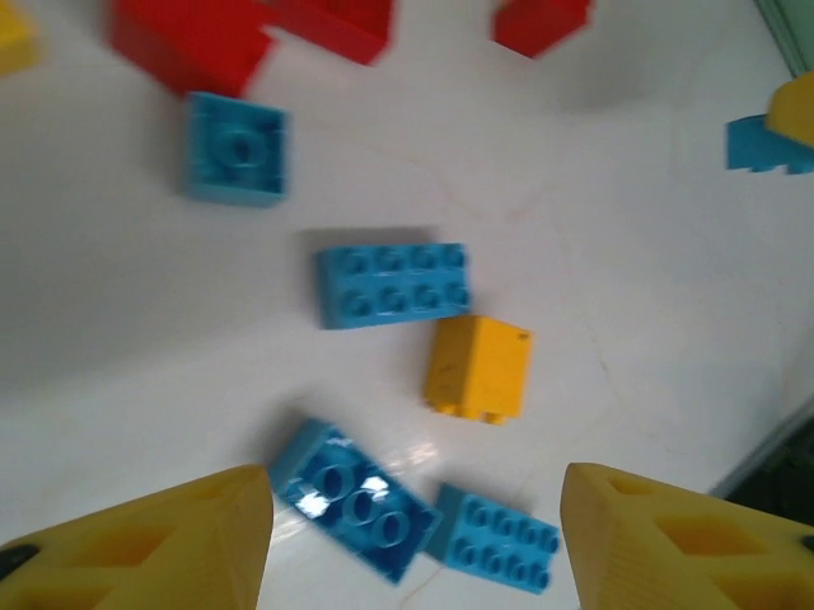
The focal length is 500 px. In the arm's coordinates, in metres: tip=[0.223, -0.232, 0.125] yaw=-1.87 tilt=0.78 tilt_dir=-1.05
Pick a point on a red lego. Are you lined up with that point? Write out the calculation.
Red lego: pixel (529, 26)
Spot straight below the gripper: (250, 424)
Gap right in the picture ≈ 0.127 m
Gap up in the picture ≈ 0.187 m
Picture right, in the arm's axes = (cos(yaw), sin(yaw)) = (cos(-1.87), sin(-1.87)) = (-0.295, -0.956)
Picture up, in the arm's axes = (-sin(yaw), cos(yaw)) = (0.956, -0.295)
Move = gap right × picture right + gap up × picture up = 0.127 × (-0.295, -0.956) + 0.187 × (0.956, -0.295) = (0.141, -0.177) m
New position = tip + move = (0.223, -0.232) + (0.141, -0.177) = (0.364, -0.409) m
Distance to move = √(0.141² + (-0.177)²) = 0.226 m
Lined up (within 0.02 m)? 0.226 ≥ 0.02, so no
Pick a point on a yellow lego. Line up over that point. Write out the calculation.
Yellow lego: pixel (481, 355)
Spot straight below the gripper: (250, 424)
Gap right in the picture ≈ 0.085 m
Gap up in the picture ≈ 0.024 m
Picture right, in the arm's axes = (cos(yaw), sin(yaw)) = (cos(-1.87), sin(-1.87)) = (-0.295, -0.956)
Picture up, in the arm's axes = (-sin(yaw), cos(yaw)) = (0.956, -0.295)
Move = gap right × picture right + gap up × picture up = 0.085 × (-0.295, -0.956) + 0.024 × (0.956, -0.295) = (-0.002, -0.088) m
New position = tip + move = (0.223, -0.232) + (-0.002, -0.088) = (0.221, -0.320) m
Distance to move = √((-0.002)² + (-0.088)²) = 0.088 m
Lined up to begin with (within 0.02 m)? 0.088 ≥ 0.02, so no
